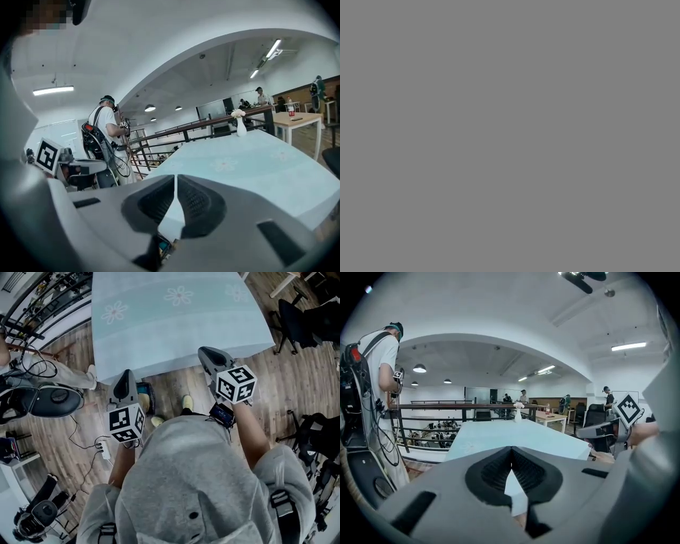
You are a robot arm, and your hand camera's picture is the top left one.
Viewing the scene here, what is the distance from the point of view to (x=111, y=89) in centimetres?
232.1

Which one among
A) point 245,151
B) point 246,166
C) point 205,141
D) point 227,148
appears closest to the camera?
point 246,166

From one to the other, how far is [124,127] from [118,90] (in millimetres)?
1846

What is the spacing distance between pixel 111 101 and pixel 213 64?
15.243 ft

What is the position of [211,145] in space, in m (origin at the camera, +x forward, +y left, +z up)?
(0.782, -0.416, -0.103)

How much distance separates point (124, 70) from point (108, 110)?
183.5cm

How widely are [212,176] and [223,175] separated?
5.0cm

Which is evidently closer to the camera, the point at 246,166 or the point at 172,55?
the point at 246,166

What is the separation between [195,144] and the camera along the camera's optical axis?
0.989m

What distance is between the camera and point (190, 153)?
2.532 ft

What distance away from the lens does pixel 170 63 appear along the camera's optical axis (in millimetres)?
1200

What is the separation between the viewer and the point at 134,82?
1.648 m

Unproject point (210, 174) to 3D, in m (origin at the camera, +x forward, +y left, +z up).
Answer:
(0.394, -0.212, -0.208)

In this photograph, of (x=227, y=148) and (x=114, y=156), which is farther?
(x=114, y=156)

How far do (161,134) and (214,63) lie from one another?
4326 mm

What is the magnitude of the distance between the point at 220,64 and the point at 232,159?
194.79 inches

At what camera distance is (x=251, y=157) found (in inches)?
14.21

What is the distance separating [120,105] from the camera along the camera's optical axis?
2.297 meters

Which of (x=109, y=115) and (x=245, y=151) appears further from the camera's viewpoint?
(x=109, y=115)

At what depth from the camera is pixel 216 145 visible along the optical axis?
2.404ft

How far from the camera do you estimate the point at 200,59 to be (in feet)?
8.784

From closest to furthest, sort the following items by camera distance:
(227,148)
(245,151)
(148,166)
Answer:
(245,151) → (227,148) → (148,166)

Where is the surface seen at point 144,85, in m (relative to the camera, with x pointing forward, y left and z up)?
(1.705, 0.609, 1.146)
